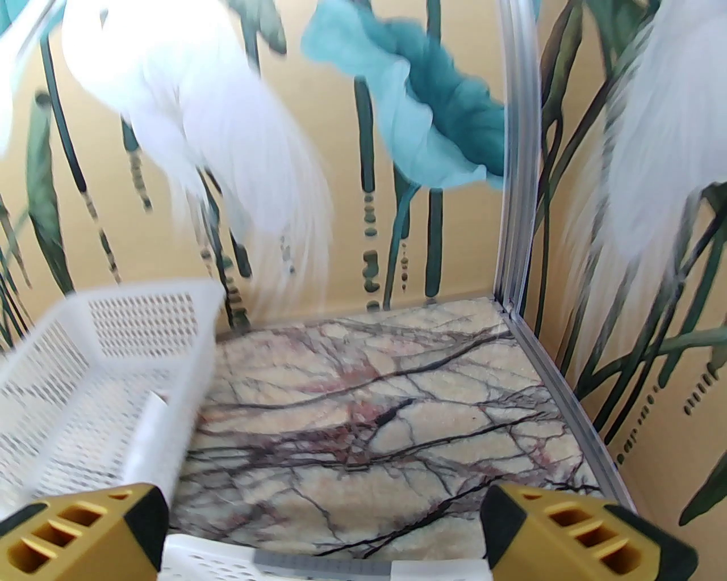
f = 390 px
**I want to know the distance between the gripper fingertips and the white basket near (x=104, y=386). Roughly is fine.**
0.45 m.

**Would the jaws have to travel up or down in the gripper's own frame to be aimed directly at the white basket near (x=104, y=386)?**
Down.

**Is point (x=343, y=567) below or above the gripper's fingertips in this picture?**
Below.

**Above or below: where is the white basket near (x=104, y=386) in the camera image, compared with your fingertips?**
Above.

